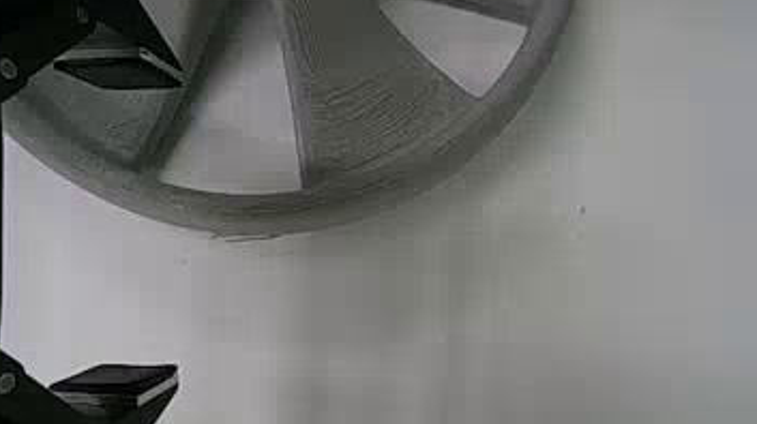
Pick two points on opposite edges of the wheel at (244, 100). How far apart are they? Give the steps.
Actual size: about 21.7 cm
Edges: (16, 100), (524, 100)
Size in the image = 524 - 16 = 508 px
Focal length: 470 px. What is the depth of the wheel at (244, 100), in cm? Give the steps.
Distance from the camera = focal length * actual size / size in the image = 470 * 21.7 / 508 = 20.1 cm
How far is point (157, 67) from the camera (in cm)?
13.1
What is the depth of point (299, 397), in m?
0.225
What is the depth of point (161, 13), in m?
0.208
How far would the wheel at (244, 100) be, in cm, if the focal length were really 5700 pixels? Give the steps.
Distance from the camera = focal length * actual size / size in the image = 5700 * 21.7 / 508 = 243.5 cm
